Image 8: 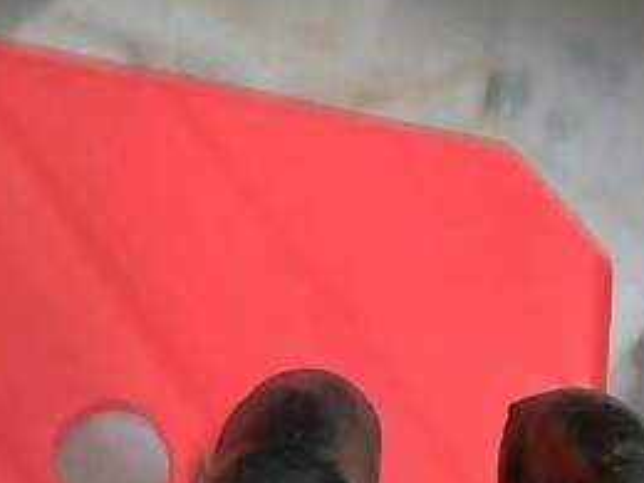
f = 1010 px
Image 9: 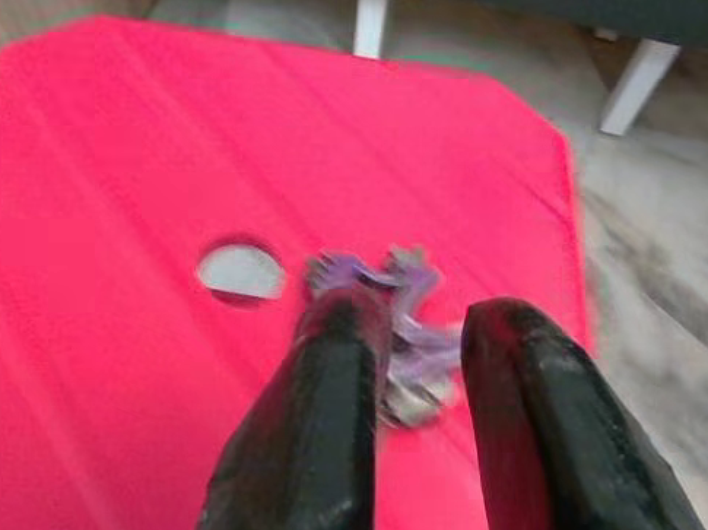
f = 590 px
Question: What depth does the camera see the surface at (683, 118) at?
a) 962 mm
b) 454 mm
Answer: a

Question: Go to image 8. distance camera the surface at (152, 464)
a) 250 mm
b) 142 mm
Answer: a

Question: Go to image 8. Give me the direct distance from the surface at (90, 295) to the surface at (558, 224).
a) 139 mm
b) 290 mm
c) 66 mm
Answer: a

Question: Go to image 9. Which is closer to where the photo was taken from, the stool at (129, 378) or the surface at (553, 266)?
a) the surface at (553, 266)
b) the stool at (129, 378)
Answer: b

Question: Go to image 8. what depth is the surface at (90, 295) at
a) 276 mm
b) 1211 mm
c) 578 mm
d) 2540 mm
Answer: a

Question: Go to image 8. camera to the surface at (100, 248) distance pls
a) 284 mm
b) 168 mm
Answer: a

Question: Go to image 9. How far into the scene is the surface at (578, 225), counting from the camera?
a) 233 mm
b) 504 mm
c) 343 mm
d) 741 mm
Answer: a

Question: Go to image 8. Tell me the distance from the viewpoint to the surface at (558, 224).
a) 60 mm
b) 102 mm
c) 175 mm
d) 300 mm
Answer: d

